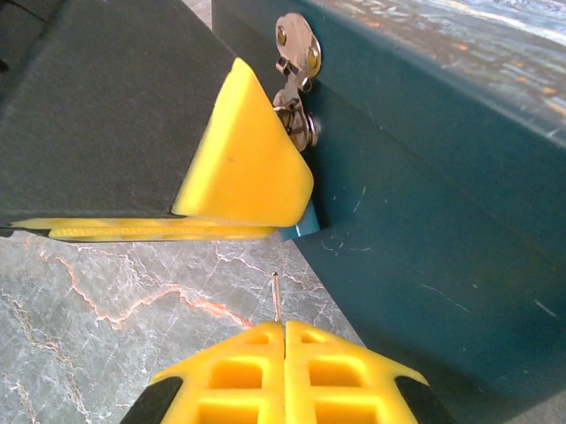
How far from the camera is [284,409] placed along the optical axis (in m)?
0.056

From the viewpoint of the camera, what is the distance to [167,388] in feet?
0.200

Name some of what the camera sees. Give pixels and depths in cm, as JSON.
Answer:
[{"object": "key", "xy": [275, 300], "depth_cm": 18.1}]

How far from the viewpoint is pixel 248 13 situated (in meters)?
0.112

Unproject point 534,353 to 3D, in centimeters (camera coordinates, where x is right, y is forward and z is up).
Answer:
(4.1, 5.7, -2.4)

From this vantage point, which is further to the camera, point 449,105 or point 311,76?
point 311,76

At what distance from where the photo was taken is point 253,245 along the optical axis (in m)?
0.207

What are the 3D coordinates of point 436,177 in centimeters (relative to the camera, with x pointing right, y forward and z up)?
(2.8, 6.4, 0.6)

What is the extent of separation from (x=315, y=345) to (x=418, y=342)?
0.082 ft

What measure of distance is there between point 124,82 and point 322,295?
142 mm

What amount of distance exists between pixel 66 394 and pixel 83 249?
0.328 ft

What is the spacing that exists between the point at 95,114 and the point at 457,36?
0.216ft

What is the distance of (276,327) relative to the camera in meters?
0.087

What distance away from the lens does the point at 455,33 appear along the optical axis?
64mm

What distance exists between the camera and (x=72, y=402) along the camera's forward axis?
193 millimetres

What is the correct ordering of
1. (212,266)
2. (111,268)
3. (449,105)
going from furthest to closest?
(111,268)
(212,266)
(449,105)

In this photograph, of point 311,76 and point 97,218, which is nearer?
point 97,218

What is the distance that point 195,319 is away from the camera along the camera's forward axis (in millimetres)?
194
